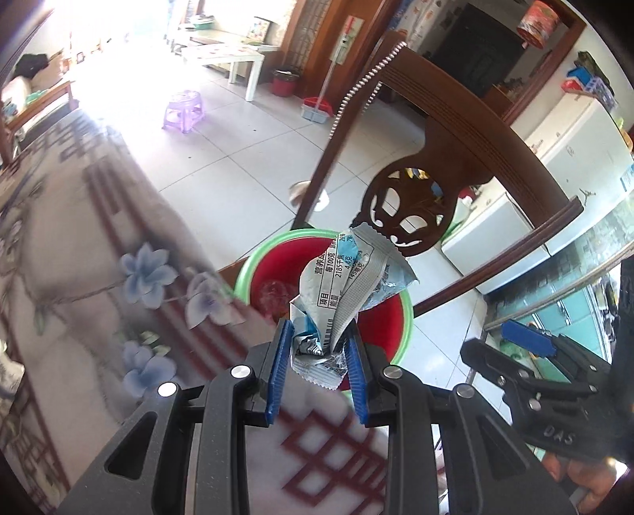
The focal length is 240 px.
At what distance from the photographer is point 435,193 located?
1.190ft

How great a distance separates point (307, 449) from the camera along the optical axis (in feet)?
0.513

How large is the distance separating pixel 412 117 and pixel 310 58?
5.444 feet

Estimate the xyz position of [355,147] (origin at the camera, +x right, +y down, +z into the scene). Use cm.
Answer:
(29.3, -91.0, 169.1)

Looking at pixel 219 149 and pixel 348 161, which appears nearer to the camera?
pixel 219 149

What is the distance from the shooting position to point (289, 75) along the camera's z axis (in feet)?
5.206

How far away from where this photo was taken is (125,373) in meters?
0.137

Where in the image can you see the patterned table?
(99,277)

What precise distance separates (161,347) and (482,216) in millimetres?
1479

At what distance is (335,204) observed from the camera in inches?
52.53

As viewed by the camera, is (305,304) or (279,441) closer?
(305,304)

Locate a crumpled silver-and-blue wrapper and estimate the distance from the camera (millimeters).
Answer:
(345, 285), 106 millimeters

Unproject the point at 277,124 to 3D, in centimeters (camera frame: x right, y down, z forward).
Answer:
(-28.8, -104.0, 155.2)

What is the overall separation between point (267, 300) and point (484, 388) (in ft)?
4.576

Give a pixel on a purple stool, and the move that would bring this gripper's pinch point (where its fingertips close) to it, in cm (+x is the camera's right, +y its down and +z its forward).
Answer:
(184,109), offset (-85.4, -105.1, 102.5)

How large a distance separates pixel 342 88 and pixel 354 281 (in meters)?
2.146

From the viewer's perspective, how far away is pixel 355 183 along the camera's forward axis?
4.852 feet

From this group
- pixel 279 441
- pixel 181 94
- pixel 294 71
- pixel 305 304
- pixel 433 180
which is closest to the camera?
pixel 305 304

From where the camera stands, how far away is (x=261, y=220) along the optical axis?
3.717ft

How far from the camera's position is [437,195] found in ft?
1.187
